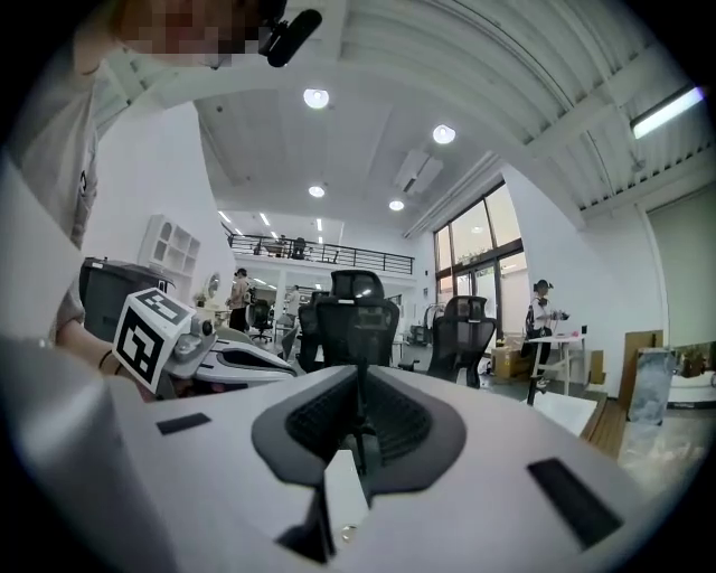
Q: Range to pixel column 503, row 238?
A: 321 centimeters from the camera.
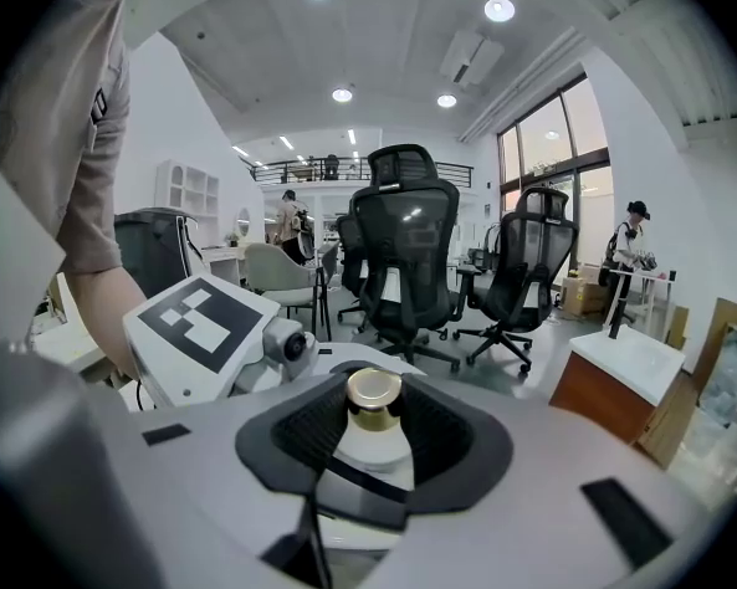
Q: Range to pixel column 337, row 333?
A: 160 centimeters from the camera.
